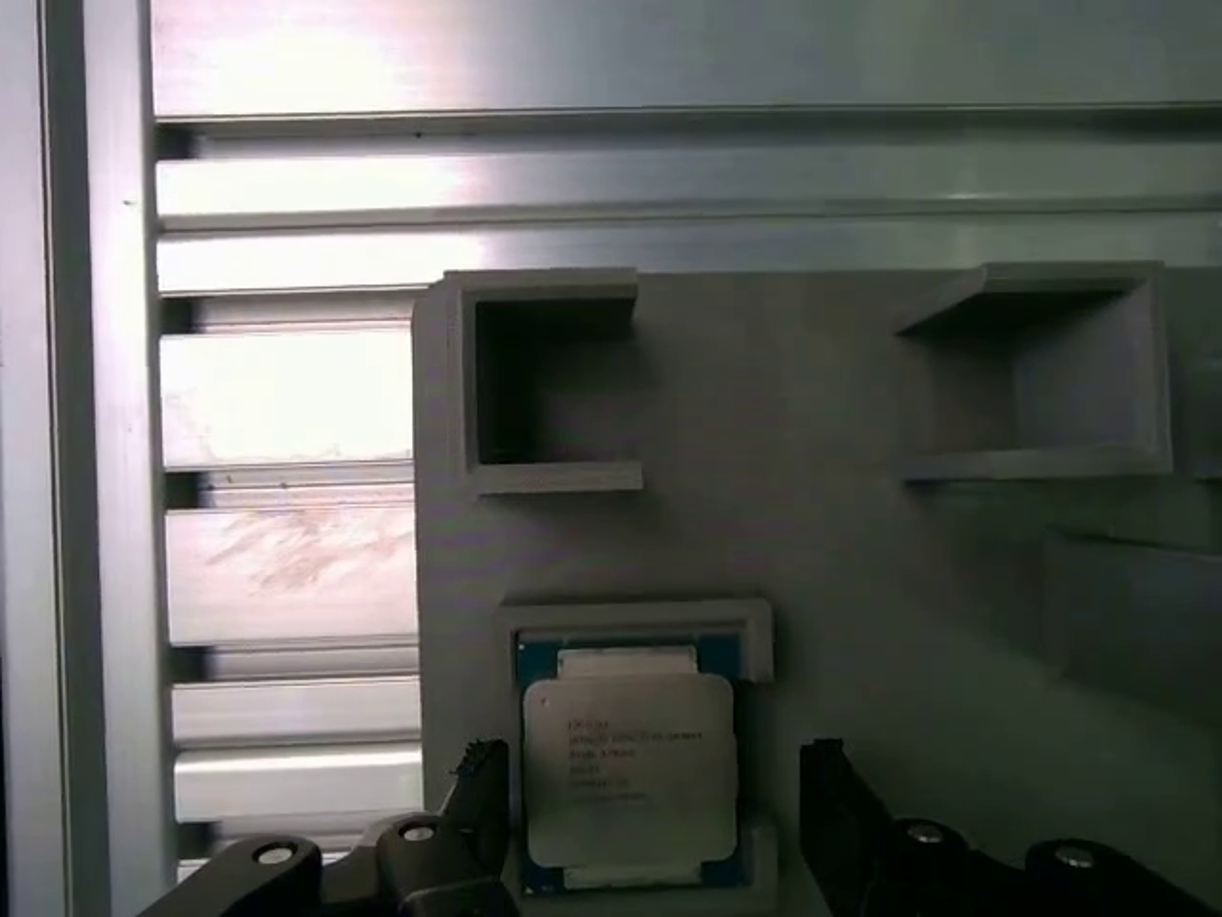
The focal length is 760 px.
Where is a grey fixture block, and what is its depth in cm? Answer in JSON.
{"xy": [1131, 610], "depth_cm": 14.7}
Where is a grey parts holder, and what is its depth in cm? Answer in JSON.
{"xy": [1045, 354], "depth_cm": 15.7}
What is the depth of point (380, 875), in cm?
10.1
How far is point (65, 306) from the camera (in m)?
0.17
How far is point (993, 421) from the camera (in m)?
0.17
